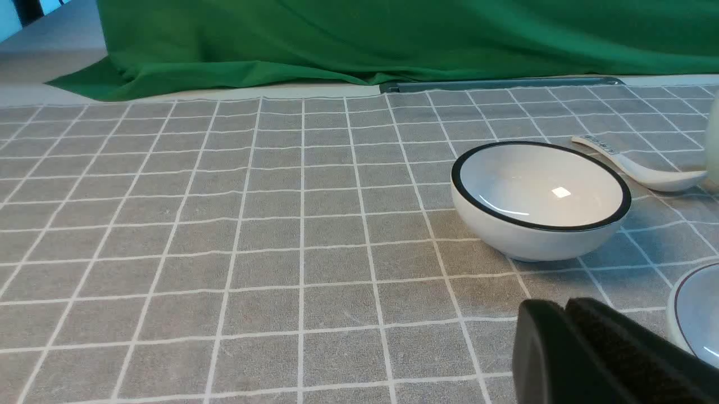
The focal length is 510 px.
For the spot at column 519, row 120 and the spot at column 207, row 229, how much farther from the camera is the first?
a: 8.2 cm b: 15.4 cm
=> b
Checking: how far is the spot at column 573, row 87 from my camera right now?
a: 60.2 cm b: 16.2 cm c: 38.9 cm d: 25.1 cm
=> a
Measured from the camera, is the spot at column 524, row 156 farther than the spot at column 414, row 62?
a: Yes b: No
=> b
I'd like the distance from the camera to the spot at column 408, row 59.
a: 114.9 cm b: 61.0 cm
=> b
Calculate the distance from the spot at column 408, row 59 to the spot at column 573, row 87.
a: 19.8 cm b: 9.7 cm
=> a
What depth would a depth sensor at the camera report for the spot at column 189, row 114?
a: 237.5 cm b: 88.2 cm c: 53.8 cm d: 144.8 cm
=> c
